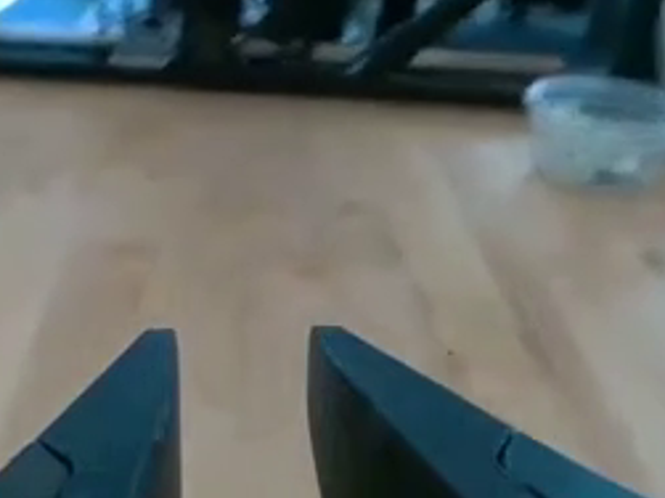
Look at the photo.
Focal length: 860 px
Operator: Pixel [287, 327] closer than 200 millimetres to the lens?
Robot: no
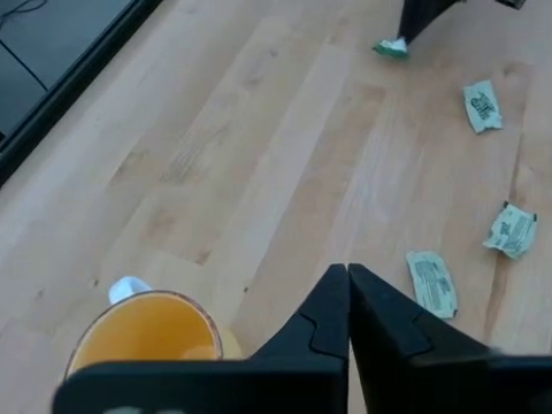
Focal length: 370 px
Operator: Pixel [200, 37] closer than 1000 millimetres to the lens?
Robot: yes
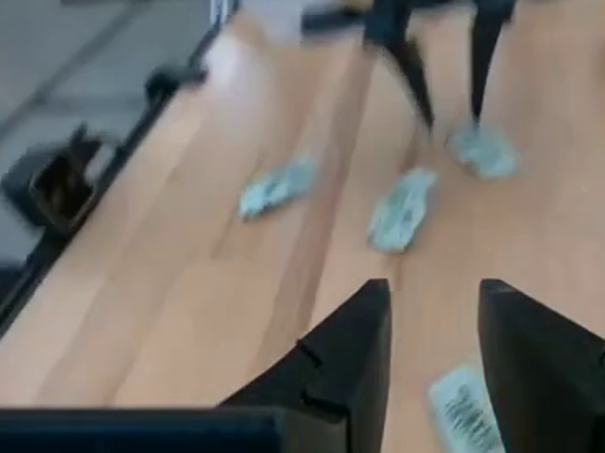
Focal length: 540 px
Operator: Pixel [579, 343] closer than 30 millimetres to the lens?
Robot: no
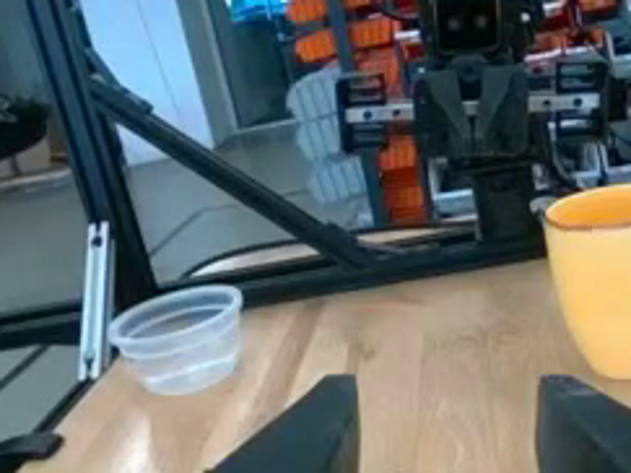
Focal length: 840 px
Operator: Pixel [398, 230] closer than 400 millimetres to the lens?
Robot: no
